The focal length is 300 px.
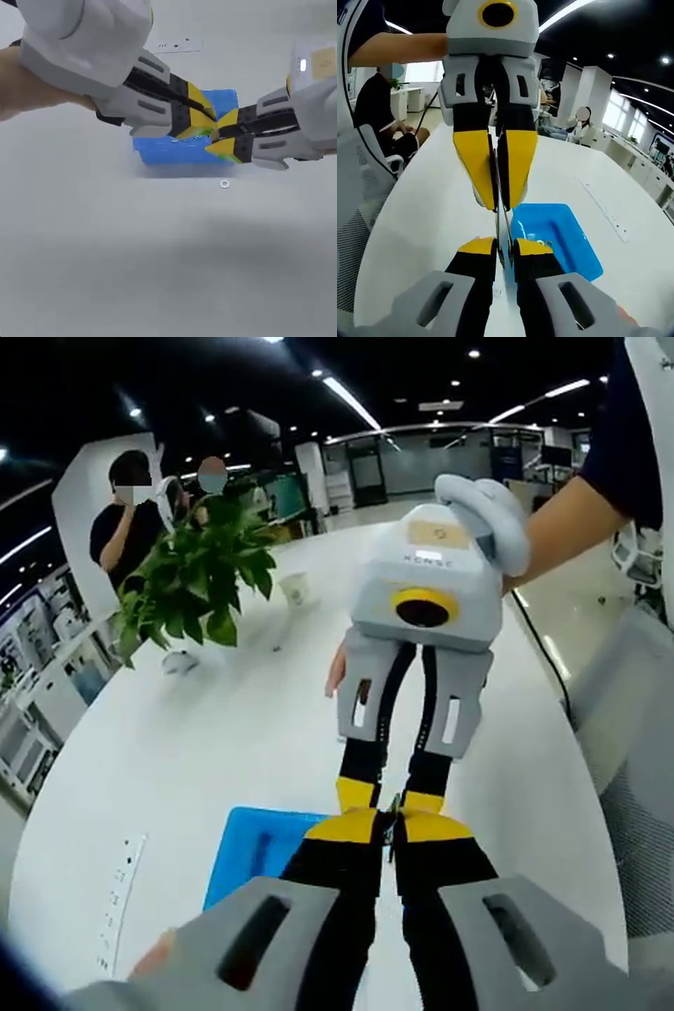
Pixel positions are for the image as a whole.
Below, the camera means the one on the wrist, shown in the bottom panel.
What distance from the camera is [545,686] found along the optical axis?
34.6 cm

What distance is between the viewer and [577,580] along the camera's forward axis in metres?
2.044

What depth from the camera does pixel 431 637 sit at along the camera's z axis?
14.7 cm

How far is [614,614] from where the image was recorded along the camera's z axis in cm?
152.5

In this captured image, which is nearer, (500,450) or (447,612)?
(447,612)

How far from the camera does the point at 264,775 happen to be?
1.208 feet

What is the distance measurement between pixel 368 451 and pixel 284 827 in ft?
21.271

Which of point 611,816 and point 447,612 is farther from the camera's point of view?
point 611,816

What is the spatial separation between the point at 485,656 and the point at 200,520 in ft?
1.810

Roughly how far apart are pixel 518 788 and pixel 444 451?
21.099ft

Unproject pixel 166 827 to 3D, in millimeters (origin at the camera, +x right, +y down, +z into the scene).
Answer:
(-252, 212, 330)

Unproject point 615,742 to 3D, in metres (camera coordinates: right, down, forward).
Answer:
(0.315, 0.080, 0.221)

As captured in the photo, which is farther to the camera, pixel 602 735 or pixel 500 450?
pixel 500 450

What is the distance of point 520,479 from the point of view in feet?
12.660

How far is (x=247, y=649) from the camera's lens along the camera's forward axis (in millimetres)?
661

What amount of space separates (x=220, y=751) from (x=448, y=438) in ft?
21.301

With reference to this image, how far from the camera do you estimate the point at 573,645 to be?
1.441m
